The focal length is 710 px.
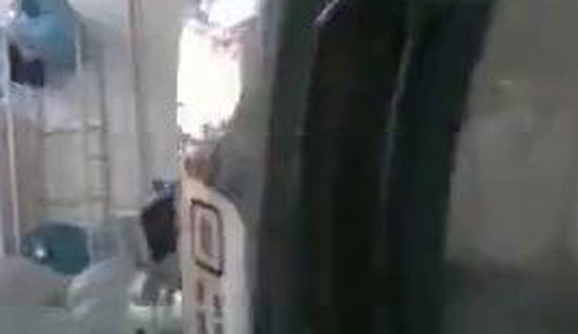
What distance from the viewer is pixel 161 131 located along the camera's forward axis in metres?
3.247

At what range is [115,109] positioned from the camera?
3232 millimetres

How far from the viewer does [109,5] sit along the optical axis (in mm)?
3209

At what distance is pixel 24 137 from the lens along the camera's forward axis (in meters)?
3.072

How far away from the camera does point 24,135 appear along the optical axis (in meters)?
3.075

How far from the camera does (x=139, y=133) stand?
3243 mm

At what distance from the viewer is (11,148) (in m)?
2.976

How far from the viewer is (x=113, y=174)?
10.646ft
